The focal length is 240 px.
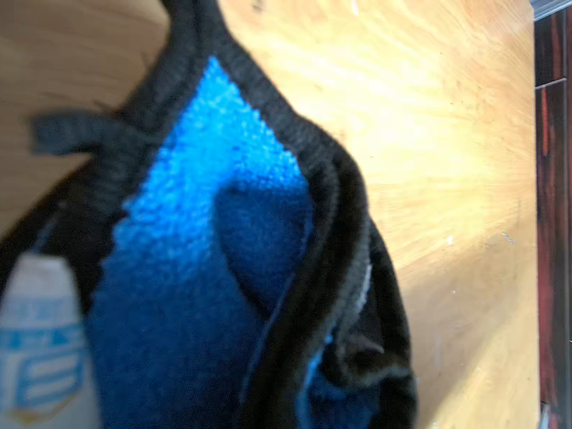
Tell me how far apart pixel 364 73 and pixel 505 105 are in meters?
0.294

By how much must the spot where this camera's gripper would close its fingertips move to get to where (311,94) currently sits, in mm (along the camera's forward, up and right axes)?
(18, 103, 5)

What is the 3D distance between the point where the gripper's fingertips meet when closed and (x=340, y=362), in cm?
2.9

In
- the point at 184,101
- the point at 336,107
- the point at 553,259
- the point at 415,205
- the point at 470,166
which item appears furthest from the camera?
the point at 553,259

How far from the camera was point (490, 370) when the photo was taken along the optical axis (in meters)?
0.267

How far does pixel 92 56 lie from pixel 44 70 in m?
0.011

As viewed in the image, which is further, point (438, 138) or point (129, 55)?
point (438, 138)

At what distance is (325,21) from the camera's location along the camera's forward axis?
0.384 feet

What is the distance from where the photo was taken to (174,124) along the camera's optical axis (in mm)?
66

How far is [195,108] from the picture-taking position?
6.7 centimetres

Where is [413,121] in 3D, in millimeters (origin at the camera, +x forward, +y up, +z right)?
(165, 62, 92)

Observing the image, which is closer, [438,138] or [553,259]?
[438,138]

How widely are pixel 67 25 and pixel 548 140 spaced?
2.208 ft

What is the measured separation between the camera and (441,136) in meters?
0.190

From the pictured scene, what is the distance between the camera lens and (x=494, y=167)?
268 millimetres

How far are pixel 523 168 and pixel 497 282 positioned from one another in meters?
0.205

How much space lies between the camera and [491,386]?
0.879 ft

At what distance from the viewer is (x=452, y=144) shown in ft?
0.660

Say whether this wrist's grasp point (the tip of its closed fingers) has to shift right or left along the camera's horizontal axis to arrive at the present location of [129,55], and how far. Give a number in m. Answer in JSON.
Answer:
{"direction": "left", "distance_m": 0.053}

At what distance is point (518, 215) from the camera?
335 millimetres

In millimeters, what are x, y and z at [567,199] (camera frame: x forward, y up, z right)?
(408, 27, 531)

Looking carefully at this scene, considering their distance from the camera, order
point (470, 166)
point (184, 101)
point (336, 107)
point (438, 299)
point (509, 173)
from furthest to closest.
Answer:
point (509, 173) > point (470, 166) > point (438, 299) > point (336, 107) > point (184, 101)

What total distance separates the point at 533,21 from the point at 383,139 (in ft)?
1.750

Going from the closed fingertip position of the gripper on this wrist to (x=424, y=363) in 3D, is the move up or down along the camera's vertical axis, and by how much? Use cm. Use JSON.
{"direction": "down", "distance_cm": 5.7}

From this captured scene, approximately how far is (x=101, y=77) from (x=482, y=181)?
1.043ft

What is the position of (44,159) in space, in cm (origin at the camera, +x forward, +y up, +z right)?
(6.5, 1.3, -6.0)

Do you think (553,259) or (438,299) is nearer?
(438,299)
